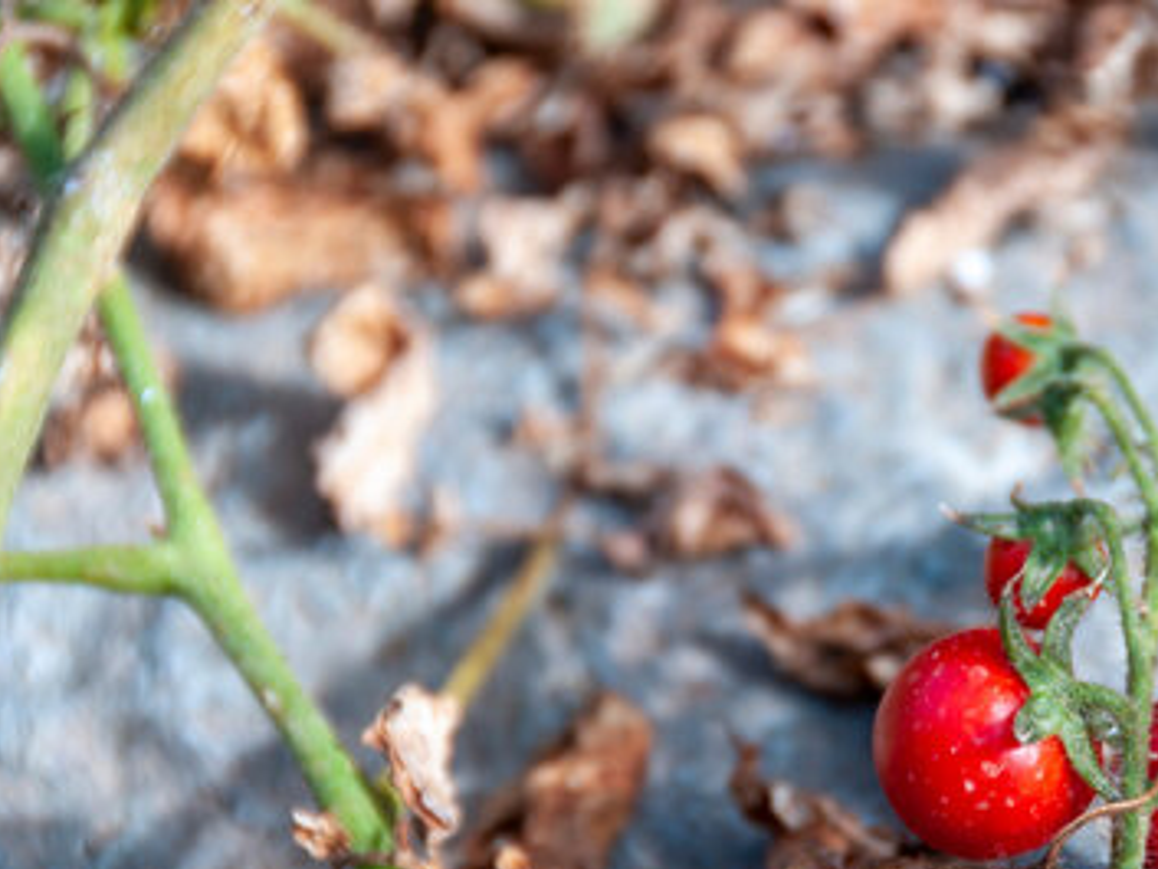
I need the width of the small red tomato at x=972, y=752. 2.3 centimeters.
the depth at the dried brown leaf at x=546, y=831? 33.0 centimeters.
What's the span of the fallen leaf at x=290, y=237 along its longest direction? 4.4 centimeters.
Pick the farther one: the fallen leaf at x=290, y=237 or the small red tomato at x=972, y=752. The fallen leaf.
